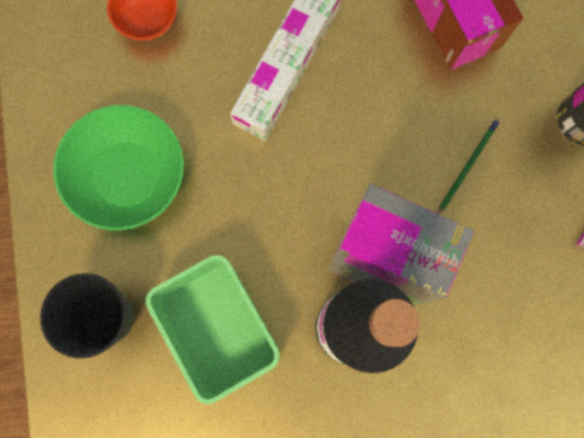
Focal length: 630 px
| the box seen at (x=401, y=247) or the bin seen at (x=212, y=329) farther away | The bin. |
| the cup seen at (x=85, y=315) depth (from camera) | 27.2 inches. |
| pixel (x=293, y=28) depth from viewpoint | 28.1 inches. |
